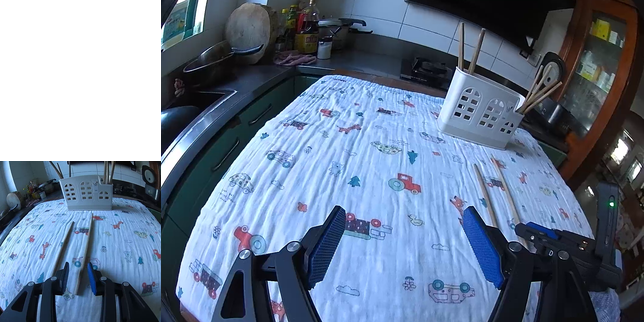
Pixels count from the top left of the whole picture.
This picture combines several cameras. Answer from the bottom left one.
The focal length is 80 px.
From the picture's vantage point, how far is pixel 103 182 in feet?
0.631

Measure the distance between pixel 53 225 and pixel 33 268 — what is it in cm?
15.4

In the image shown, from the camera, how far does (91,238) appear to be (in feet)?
0.599

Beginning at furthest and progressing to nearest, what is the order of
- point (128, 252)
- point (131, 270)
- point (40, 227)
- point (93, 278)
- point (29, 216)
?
point (29, 216) → point (40, 227) → point (128, 252) → point (131, 270) → point (93, 278)

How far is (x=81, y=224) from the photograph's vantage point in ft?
0.727

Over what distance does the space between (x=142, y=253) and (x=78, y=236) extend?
0.548 feet

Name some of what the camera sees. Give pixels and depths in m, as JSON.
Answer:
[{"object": "white holder", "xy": [87, 193], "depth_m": 0.235}]

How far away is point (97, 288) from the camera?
6.3 centimetres

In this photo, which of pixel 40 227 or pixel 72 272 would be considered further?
pixel 40 227

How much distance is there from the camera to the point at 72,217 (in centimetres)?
26.3

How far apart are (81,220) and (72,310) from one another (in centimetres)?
23.9

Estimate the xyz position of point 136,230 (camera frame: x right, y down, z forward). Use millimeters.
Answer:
(169, -37, 184)

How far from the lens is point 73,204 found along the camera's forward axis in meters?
0.283

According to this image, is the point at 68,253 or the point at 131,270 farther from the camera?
the point at 68,253

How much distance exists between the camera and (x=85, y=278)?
123 millimetres

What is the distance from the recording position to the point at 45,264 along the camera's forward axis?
5.95 inches

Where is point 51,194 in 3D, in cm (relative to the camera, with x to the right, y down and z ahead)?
(-36.5, -61.3, 79.2)

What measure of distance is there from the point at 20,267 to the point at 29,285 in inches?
5.79
